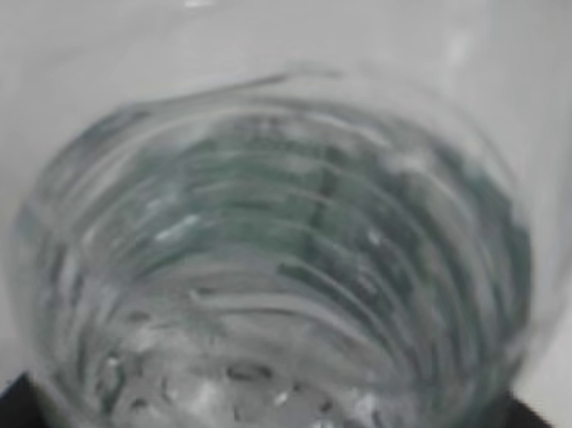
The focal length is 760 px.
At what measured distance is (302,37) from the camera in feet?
0.949

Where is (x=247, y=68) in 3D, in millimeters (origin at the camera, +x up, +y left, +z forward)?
(53, 14, 273)

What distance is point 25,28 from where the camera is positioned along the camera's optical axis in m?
0.271

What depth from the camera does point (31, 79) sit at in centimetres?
25.2

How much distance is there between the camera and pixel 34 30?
272 millimetres

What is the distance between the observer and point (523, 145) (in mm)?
259

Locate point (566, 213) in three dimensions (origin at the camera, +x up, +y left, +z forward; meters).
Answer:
(0.000, -0.085, 0.239)

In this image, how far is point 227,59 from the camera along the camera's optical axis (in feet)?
0.904

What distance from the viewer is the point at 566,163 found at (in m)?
0.255

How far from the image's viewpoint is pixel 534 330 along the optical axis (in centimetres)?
20.6

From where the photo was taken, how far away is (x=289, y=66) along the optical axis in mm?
277
